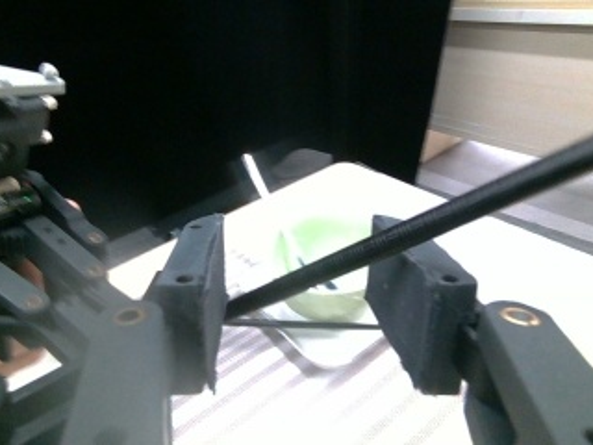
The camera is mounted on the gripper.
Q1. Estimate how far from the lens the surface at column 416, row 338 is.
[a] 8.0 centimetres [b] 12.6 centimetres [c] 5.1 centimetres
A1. a

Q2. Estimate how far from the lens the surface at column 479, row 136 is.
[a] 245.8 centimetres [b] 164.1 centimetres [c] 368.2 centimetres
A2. b

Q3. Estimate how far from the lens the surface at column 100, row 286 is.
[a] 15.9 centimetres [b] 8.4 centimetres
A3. a

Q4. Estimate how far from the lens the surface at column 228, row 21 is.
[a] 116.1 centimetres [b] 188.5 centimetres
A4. a

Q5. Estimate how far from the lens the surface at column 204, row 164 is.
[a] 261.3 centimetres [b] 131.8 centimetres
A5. b

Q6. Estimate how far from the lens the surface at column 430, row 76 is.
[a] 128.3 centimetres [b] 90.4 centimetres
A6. a

